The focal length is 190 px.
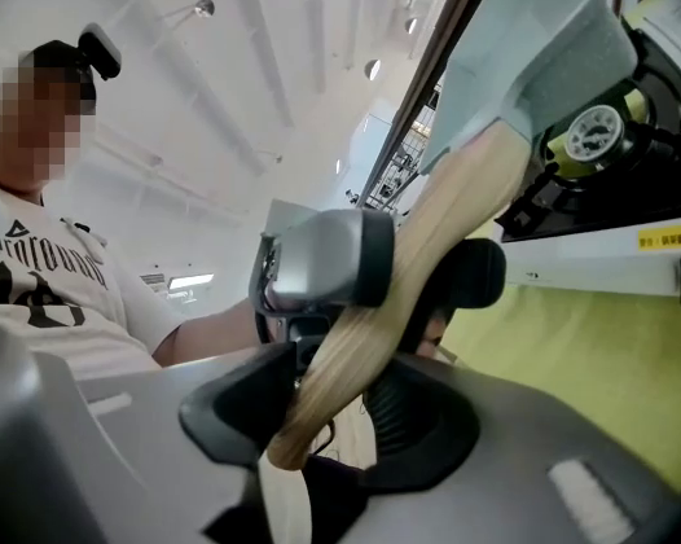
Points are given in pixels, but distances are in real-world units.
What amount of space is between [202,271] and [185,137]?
303.8 cm

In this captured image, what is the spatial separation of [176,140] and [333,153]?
435.5 centimetres

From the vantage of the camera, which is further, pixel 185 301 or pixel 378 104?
pixel 378 104

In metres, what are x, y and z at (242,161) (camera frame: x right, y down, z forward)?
(-2.198, -2.429, 3.617)

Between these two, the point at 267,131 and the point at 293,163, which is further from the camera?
the point at 293,163

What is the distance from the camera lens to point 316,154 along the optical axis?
5005 mm

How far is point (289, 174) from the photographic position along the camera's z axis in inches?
193.81

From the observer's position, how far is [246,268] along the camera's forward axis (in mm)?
5022

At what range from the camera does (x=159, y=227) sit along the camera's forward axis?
7.731 feet

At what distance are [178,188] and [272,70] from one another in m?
2.99

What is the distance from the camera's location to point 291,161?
479.1 cm

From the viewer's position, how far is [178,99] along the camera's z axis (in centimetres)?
147.1

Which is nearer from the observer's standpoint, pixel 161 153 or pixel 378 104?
pixel 161 153

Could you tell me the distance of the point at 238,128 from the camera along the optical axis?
9.227 feet

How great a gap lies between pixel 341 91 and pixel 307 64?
1.61 m

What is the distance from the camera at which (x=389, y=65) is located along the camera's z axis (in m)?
4.29

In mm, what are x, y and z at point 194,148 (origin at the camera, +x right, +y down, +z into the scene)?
(-2355, -1916, 2269)

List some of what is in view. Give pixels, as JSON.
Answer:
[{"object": "handle", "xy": [405, 273]}]
